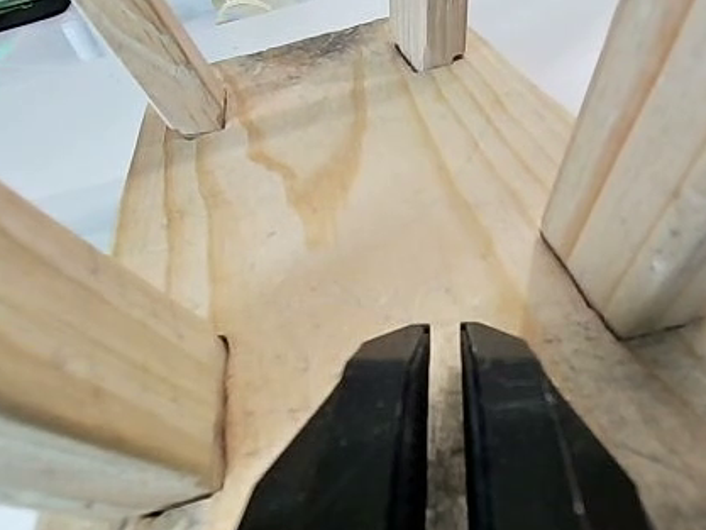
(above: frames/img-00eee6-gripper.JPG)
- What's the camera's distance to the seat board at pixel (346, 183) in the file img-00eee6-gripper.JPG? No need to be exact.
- Around 17 centimeters.
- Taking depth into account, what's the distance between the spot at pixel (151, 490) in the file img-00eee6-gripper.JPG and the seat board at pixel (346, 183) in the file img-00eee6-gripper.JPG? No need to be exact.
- Around 11 centimeters.
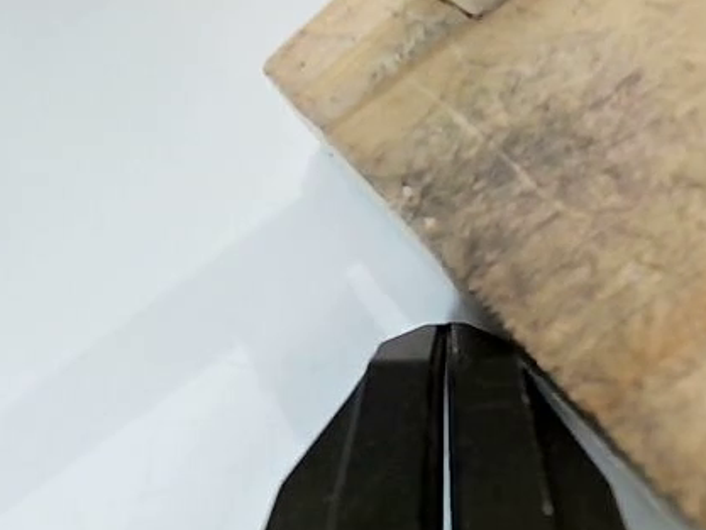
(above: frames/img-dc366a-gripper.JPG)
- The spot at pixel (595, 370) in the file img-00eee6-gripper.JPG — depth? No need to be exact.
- Around 9 centimeters.
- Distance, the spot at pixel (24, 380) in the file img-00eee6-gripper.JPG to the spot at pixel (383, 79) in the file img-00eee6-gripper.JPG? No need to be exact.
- Around 18 centimeters.
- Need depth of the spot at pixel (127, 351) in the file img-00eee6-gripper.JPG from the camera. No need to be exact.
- Around 10 centimeters.
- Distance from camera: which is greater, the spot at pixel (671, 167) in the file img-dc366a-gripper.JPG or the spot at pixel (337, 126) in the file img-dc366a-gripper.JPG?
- The spot at pixel (337, 126) in the file img-dc366a-gripper.JPG.
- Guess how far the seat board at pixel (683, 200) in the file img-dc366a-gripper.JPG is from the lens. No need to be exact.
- Around 7 centimeters.
